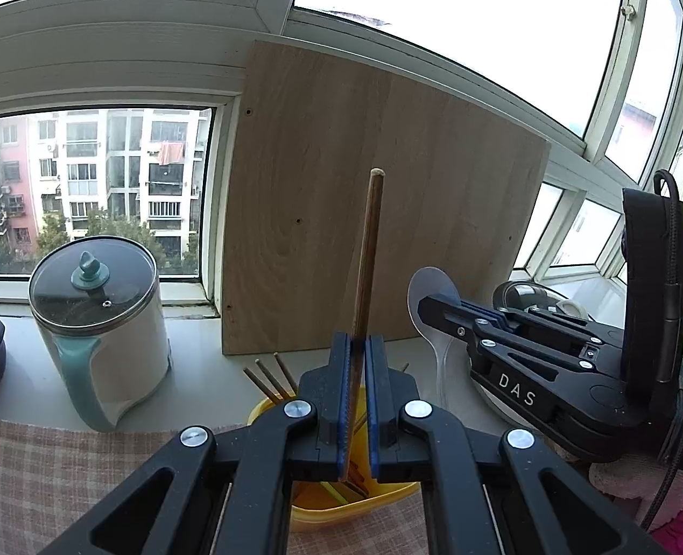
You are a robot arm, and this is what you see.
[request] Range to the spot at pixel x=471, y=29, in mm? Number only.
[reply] 434
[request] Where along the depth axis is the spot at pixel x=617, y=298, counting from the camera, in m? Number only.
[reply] 1.089
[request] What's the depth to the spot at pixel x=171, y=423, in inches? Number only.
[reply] 13.4
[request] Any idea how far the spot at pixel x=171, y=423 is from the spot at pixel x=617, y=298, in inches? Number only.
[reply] 63.4
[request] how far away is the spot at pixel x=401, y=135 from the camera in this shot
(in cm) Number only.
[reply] 39.5
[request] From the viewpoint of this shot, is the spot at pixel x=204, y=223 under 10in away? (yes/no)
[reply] no
